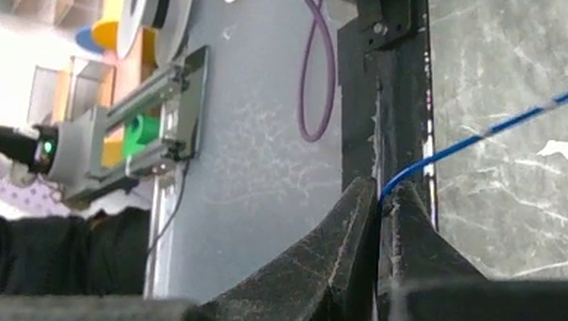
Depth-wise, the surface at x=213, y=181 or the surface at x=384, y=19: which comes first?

the surface at x=384, y=19

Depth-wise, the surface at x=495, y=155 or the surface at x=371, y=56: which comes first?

the surface at x=495, y=155

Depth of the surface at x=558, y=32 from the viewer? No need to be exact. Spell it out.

forty-three centimetres

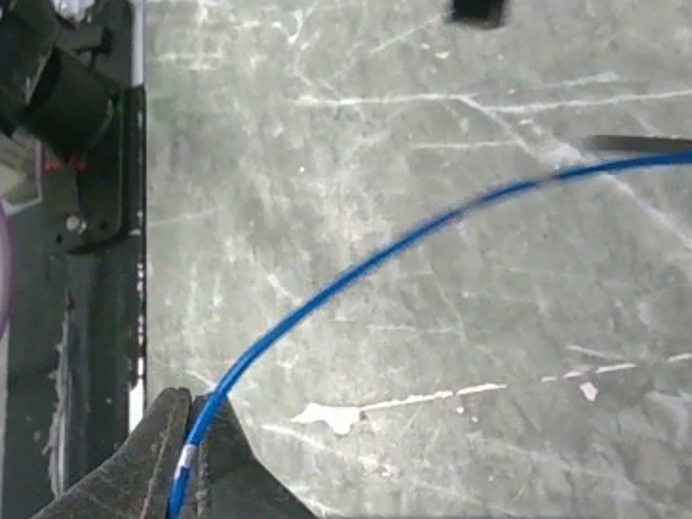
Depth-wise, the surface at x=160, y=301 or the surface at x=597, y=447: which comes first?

the surface at x=597, y=447

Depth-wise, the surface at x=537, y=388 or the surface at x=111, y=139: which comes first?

the surface at x=537, y=388

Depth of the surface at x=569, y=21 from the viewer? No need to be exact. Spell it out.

forty-six centimetres

